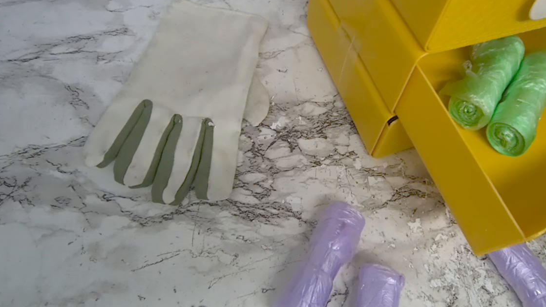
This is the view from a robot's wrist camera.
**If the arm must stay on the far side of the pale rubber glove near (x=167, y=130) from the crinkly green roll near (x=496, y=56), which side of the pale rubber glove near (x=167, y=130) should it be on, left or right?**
left

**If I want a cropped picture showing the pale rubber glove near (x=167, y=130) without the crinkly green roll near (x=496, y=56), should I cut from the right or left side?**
right

